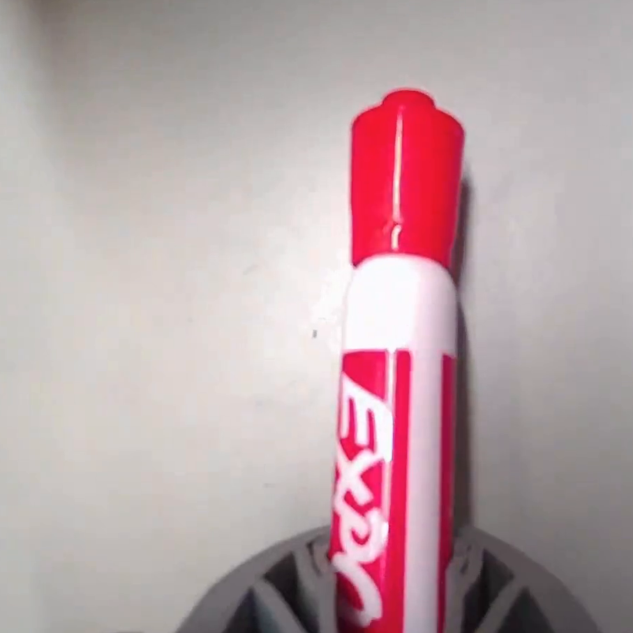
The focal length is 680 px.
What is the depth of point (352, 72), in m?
0.123
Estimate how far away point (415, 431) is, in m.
0.097
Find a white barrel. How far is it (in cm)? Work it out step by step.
Position in the image: (424, 526)
Edges: (331, 503), (455, 510)
Apparent size = √((455 - 331)² + (510 - 503)²) = 124 px
True size ≈ 1.8 cm
Depth = focal length · true size / apparent size = 680 · 1.8 / 124 = 9.9 cm
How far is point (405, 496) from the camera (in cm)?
9.6
